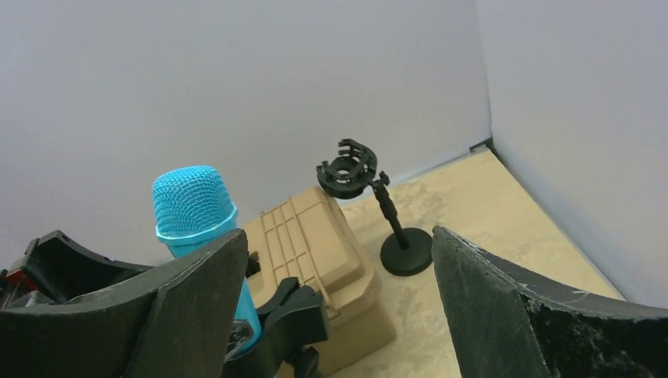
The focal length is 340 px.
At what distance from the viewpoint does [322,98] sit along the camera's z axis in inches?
28.83

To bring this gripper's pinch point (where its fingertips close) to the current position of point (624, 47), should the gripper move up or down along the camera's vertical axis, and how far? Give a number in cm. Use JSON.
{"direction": "up", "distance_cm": 17.6}

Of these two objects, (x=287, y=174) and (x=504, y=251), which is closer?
(x=504, y=251)

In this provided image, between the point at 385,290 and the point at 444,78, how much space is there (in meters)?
0.463

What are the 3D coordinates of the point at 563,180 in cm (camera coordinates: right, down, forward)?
(37.7, -2.1, 57.2)

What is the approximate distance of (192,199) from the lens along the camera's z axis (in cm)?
18.8

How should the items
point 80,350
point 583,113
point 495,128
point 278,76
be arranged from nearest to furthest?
point 80,350, point 583,113, point 278,76, point 495,128

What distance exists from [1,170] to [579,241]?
1.186m

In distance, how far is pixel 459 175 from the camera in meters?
0.790

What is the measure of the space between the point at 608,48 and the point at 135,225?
1007 millimetres

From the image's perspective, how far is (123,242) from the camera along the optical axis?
917 mm

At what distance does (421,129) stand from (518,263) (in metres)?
0.371

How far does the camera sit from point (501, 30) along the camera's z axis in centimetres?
58.9

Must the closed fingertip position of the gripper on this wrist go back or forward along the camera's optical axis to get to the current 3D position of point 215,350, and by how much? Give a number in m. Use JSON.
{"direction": "back", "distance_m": 0.035}

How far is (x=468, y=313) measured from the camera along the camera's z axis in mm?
105

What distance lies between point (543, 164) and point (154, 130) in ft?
2.588

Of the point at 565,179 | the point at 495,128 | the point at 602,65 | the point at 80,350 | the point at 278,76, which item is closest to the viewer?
the point at 80,350

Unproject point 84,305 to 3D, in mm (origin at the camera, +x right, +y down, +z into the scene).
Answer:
(-51, 23, 67)

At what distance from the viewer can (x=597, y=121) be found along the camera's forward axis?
432 millimetres

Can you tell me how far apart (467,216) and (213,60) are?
23.27 inches

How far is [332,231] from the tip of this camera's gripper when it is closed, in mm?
335

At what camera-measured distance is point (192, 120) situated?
2.393 ft

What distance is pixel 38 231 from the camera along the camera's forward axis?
864 mm

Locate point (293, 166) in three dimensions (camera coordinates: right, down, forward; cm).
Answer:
(-11.4, -6.5, 82.8)

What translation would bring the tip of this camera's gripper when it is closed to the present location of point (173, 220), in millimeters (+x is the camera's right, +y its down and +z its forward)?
(-90, -11, 40)

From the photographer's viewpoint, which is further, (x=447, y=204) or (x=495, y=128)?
(x=495, y=128)

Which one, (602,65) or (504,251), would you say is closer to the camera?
(602,65)
